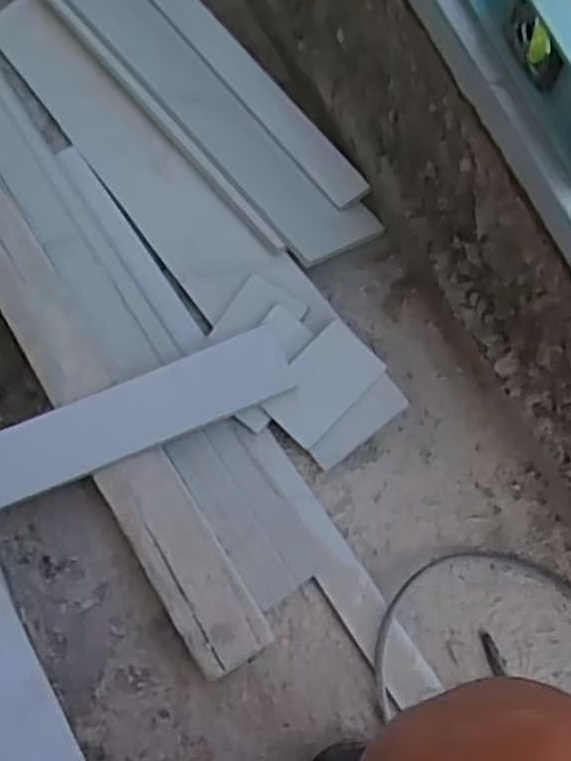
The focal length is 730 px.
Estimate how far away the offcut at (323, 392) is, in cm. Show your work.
Edge pixels: (361, 341), (280, 426)
Real span ≈ 9.4 cm
Span in the image = √((361 − 280)² + (426 − 341)²) = 117 px
Depth = focal length × real span / span in the image = 730 × 9.4 / 117 = 58.6 cm
